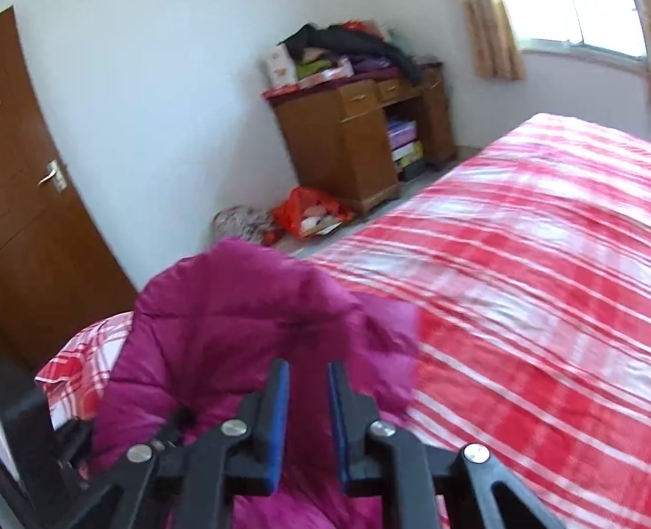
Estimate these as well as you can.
quick q: pixel (196, 150) under 1.3 m from the cam?
[A] No
[B] Yes
Answer:
[A]
Any idea how far pixel (111, 140) is from pixel (248, 234)?
[A] 0.2 m
[B] 0.4 m
[C] 1.0 m
[D] 0.6 m
Answer:
[C]
Does pixel (254, 231) lie farther from the camera than pixel (76, 209)?
[A] No
[B] Yes
Answer:
[B]
Distance from pixel (364, 87) to pixel (196, 150)?
[A] 0.7 m
[B] 0.4 m
[C] 0.5 m
[D] 1.0 m
Answer:
[D]
